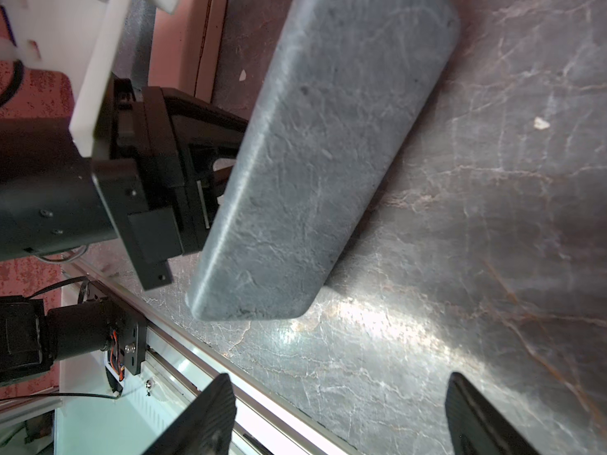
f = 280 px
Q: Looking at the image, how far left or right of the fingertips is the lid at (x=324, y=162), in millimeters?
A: Left by 7 millimetres.
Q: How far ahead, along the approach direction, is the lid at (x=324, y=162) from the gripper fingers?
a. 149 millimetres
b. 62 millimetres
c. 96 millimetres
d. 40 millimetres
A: b
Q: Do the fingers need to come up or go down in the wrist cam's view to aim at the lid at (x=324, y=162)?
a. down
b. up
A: b
